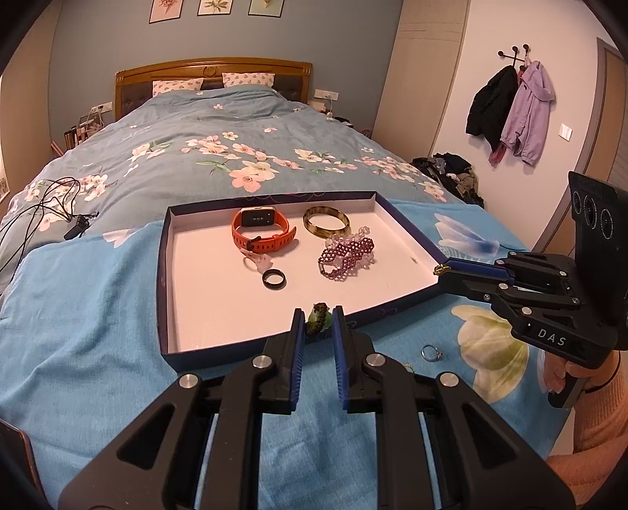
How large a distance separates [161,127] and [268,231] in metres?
0.87

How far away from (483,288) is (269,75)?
2146 millimetres

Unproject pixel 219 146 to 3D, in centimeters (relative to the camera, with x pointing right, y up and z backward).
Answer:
(-29.6, 32.3, -64.1)

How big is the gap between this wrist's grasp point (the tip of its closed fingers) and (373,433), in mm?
103

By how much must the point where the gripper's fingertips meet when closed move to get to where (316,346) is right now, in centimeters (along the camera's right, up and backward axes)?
(0.0, -4.1, -5.6)

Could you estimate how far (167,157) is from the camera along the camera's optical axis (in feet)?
1.62

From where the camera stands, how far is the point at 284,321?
19.9 cm

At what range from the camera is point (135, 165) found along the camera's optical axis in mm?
496

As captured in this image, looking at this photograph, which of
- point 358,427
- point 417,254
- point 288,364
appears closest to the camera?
point 288,364

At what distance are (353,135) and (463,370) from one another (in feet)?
3.99

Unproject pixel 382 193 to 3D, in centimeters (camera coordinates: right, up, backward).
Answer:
(18.1, 16.2, -63.4)

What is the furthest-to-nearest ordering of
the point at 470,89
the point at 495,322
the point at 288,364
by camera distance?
the point at 470,89 > the point at 495,322 > the point at 288,364

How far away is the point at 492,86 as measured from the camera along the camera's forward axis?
3.310 feet

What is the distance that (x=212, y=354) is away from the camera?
5.53 inches

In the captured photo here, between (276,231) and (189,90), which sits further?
(189,90)

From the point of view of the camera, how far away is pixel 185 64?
131.8 cm

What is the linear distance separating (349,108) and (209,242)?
2521mm

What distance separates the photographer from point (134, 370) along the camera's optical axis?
12.8cm

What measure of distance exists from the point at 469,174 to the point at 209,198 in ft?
5.59

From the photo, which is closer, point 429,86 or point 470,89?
point 470,89

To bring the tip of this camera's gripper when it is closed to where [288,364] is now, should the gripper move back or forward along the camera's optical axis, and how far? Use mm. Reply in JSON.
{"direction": "back", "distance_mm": 50}

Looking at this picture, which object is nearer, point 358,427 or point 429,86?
point 358,427

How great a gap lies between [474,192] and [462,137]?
458 mm

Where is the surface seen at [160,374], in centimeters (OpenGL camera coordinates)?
(-11.6, -9.0, -13.5)

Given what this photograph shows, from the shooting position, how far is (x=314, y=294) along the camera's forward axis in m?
0.23

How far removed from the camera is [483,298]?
13.2cm

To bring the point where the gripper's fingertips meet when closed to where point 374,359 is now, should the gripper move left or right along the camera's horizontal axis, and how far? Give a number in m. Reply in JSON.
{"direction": "right", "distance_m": 0.021}
